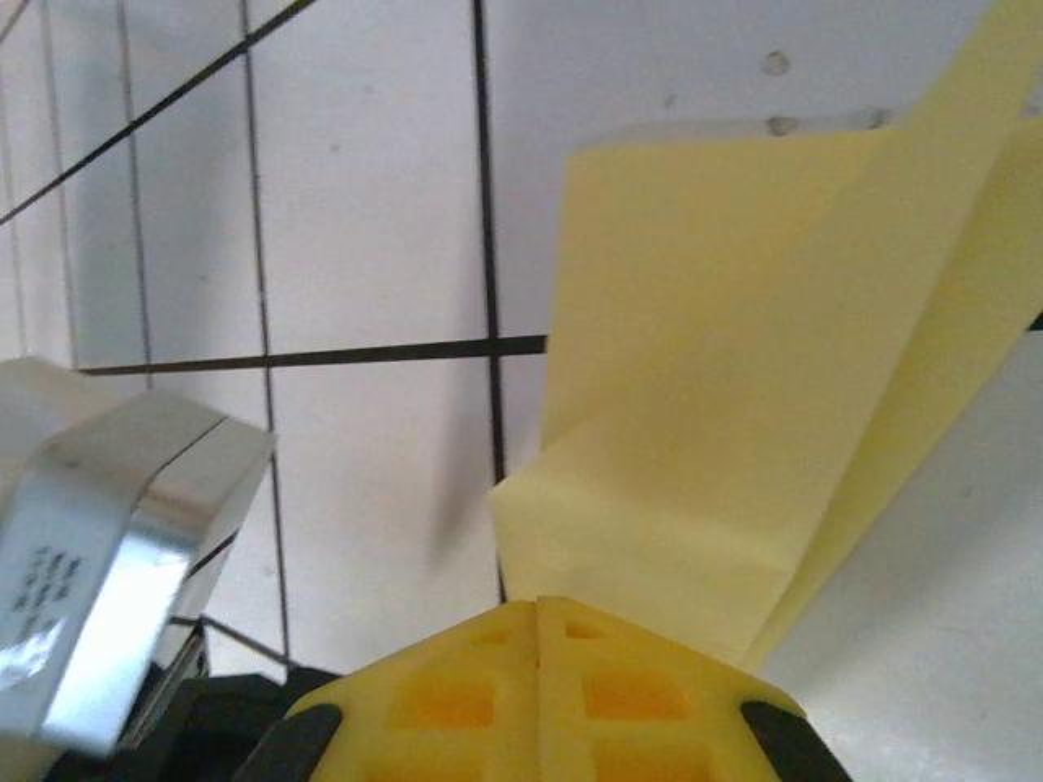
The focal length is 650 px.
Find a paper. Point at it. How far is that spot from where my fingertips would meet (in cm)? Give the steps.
Where the fingertips would meet: at (535, 635), depth ≈ 9.3 cm
Paper: at (784, 310), depth ≈ 10.1 cm
Forward = object depth − fingertip depth = 10.1 − 9.3 = 0.8 cm
Right of the fingertips ≈ 3.9 cm
Down from the fingertips ≈ -4.8 cm
Straight-line distance = √(forward² + right² + down²) = √(0.8² + 3.9² + (-4.8)²) = 6.2 cm
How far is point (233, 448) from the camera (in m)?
0.105
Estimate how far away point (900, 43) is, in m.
0.089
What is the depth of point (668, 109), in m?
0.111
